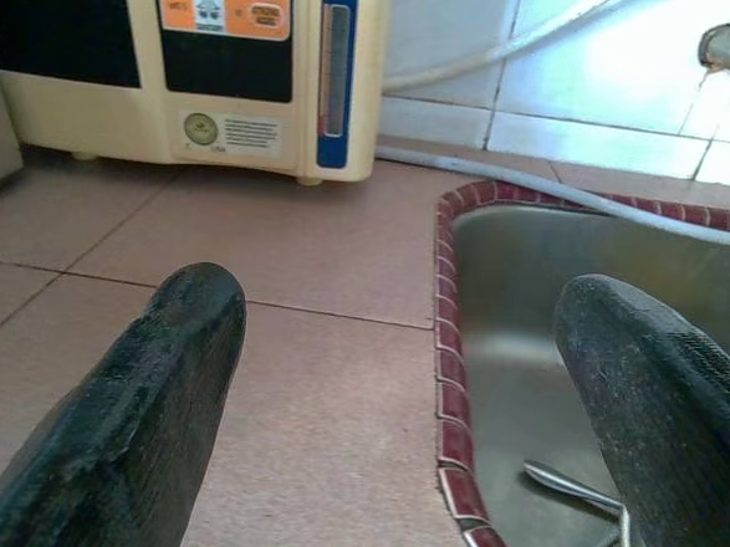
| the utensil seen at (580, 489) distance from viewpoint | 34.3 cm |
| point (471, 208) z-depth | 37.1 cm |
| depth margin point (566, 92) over point (180, 98) | 14.1 cm |
| 3D distance between point (449, 11) and the utensil seen at (580, 489) | 37.6 cm |
| point (378, 231) z distance from camera | 30.9 cm |
